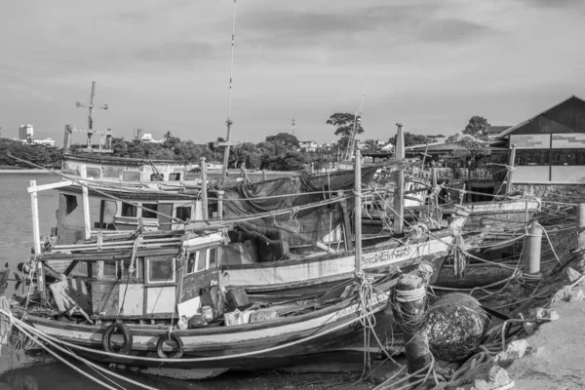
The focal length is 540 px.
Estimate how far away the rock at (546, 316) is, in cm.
677.3
